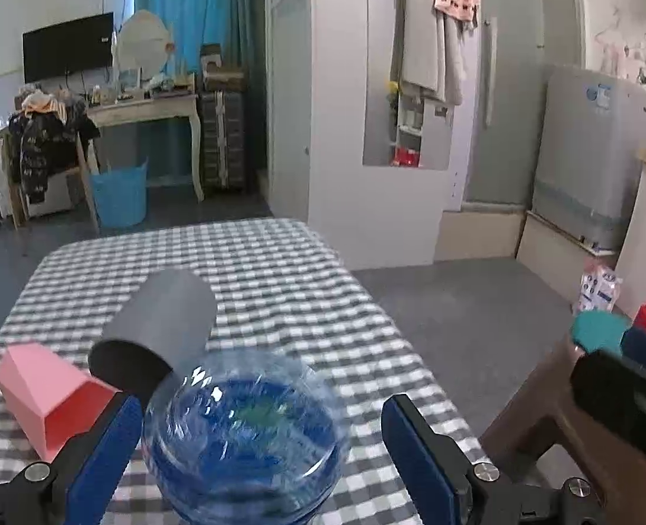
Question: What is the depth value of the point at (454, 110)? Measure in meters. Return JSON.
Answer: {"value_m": 1.33}

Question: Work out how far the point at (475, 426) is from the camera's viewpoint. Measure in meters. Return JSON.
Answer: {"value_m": 0.83}

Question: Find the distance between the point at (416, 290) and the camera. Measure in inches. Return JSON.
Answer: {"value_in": 56}

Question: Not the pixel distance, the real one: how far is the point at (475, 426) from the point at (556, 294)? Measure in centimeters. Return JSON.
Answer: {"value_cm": 104}

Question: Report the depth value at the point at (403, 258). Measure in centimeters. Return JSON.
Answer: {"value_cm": 155}

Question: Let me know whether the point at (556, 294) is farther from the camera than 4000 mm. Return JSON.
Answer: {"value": false}

